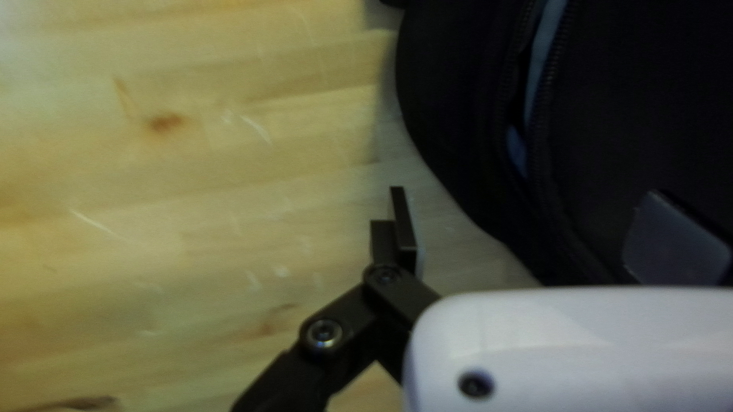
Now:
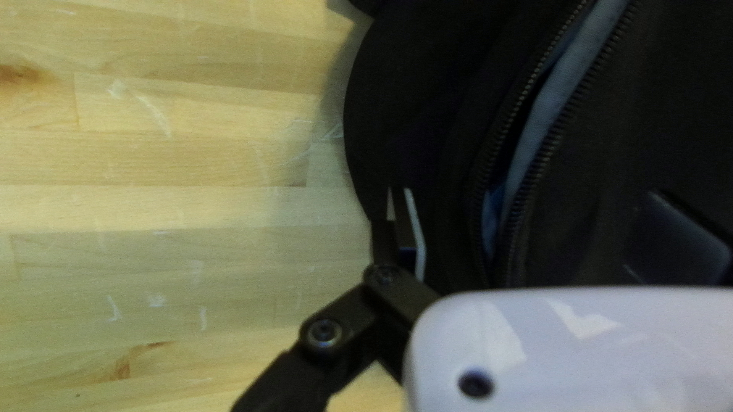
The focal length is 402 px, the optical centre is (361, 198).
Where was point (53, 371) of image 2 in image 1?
[222, 331]
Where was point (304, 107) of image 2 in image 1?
[365, 96]
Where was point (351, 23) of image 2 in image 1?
[387, 18]
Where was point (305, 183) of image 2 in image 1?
[378, 159]
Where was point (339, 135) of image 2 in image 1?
[398, 113]
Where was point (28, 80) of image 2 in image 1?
[175, 124]
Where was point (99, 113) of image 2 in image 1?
[220, 135]
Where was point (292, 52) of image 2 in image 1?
[345, 56]
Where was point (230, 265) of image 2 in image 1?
[331, 236]
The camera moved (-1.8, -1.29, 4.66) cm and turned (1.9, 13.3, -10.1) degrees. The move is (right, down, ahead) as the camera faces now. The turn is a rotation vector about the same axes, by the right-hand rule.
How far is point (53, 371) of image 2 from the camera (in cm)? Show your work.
Match in image 1: (222, 331)
Lens distortion: small
With the camera's turn undone = (222, 331) rotated by (-1.9, -13.3, 10.1) degrees = (77, 325)
Disparity in y = 325 − 371 = -46 px
Pixels from centre = 325 − 198 = 127 px
Depth = (focal length × move down − pixels from centre × move ahead) ÷ disparity = (402 × (-1.29) − 127 × 4.66) ÷ (-46) = (-518.58 − 591.82) ÷ (-46) = -1110.4 ÷ (-46) = 24.1 cm
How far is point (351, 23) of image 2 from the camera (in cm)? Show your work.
Match in image 1: (387, 18)
Lens distortion: small
With the camera's turn undone = (387, 18) rotated by (-1.9, -13.3, 10.1) degrees = (324, 32)
Disparity in x = 324 − 351 = -27 px
Pixels from centre = 324 − 361 = -37 px
Depth = (focal length × move right − pixels from centre × move ahead) ÷ disparity = (402 × (-1.8) − (-37) × 4.66) ÷ (-27) = (-723.6 − (-172.42)) ÷ (-27) = -551.18 ÷ (-27) = 20.4 cm
